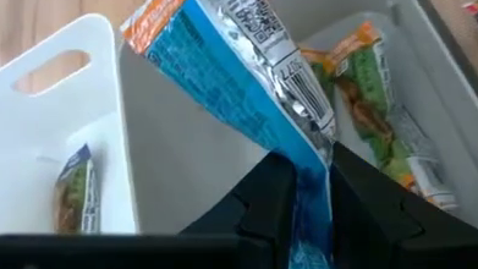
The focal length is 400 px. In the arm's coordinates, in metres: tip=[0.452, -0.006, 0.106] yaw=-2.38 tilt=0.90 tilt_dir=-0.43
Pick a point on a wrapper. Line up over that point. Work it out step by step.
Wrapper: pixel (301, 163)
Going straight down, the gripper lands at: (311, 162)
Error right in the image ≈ 0.004 m
Error up in the image ≈ -0.006 m
Image right, in the arm's axes = (cos(yaw), sin(yaw)) = (cos(-2.38), sin(-2.38)) = (-0.724, -0.690)
Image up, in the arm's axes = (-sin(yaw), cos(yaw)) = (0.690, -0.724)
Move = error right · image right + error up · image up = 0.004 · (-0.724, -0.690) + (-0.006) · (0.690, -0.724) = (-0.007, 0.002) m
Goal = tip + move = (0.452, -0.006) + (-0.007, 0.002) = (0.445, -0.004) m
Length of the move = √((-0.007)² + 0.002²) = 0.007 m
Lined up already (within 0.02 m)? 0.007 < 0.02, so yes
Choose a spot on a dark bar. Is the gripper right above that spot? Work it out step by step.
Dark bar: pixel (70, 188)
Going straight down, the gripper lands at: (311, 162)
Error right in the image ≈ -0.202 m
Error up in the image ≈ 0.030 m (as if seen from straight overhead; perspective puts the point's pixel below the landing spot)
Image right, in the arm's axes = (cos(yaw), sin(yaw)) = (cos(-2.38), sin(-2.38)) = (-0.724, -0.690)
Image up, in the arm's axes = (-sin(yaw), cos(yaw)) = (0.690, -0.724)
Move = error right · image right + error up · image up = -0.202 · (-0.724, -0.690) + 0.030 · (0.690, -0.724) = (0.167, 0.118) m
Goal = tip + move = (0.452, -0.006) + (0.167, 0.118) = (0.619, 0.112) m
Length of the move = √(0.167² + 0.118²) = 0.204 m
Lined up (within 0.02 m)? 0.204 ≥ 0.02, so no
